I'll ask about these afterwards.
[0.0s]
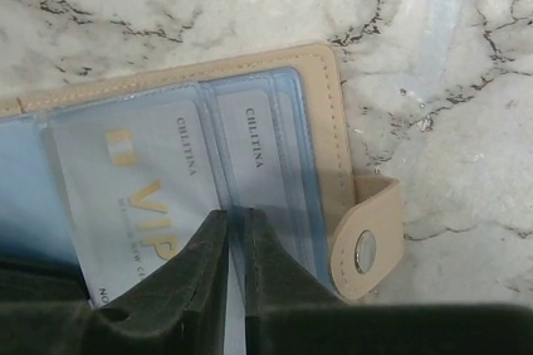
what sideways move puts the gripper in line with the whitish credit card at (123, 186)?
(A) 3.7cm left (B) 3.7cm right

(A) 3.7cm left

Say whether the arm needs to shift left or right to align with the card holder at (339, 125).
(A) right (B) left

(A) right

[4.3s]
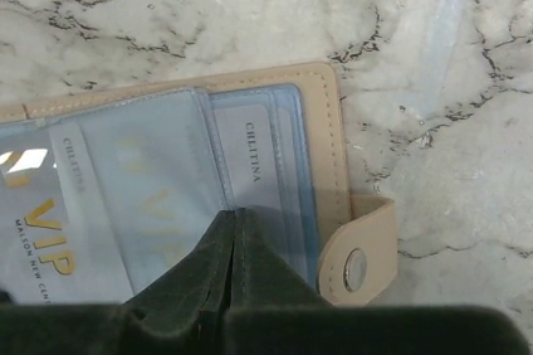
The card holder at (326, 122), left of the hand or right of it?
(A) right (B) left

(A) right

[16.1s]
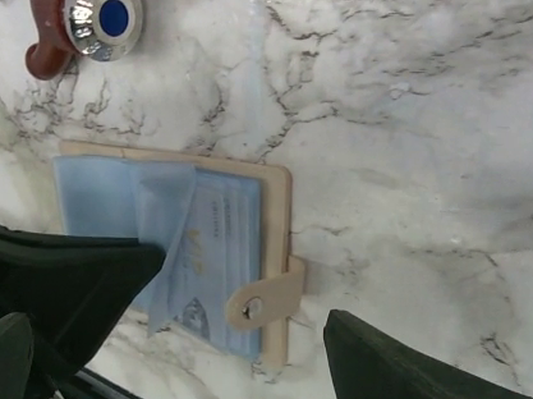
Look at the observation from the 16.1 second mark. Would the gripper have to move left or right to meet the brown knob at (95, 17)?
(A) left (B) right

(A) left

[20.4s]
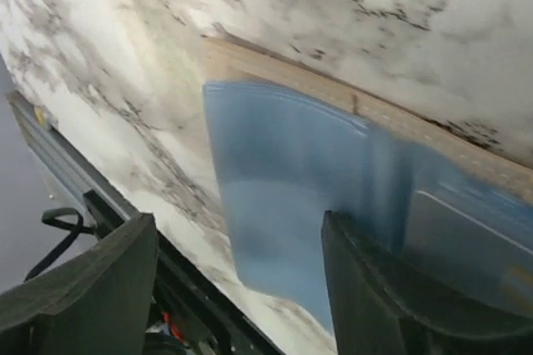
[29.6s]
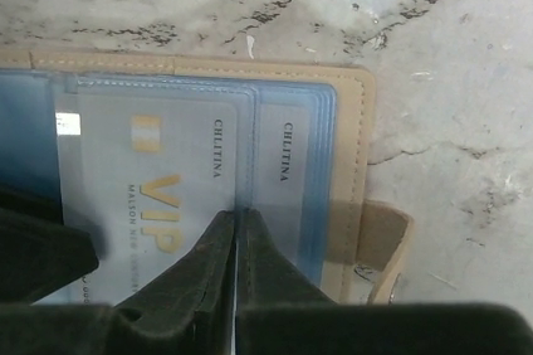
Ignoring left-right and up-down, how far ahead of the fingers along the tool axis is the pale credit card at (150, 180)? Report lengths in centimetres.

1.2cm

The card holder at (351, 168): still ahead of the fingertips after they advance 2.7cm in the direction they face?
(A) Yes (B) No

(B) No

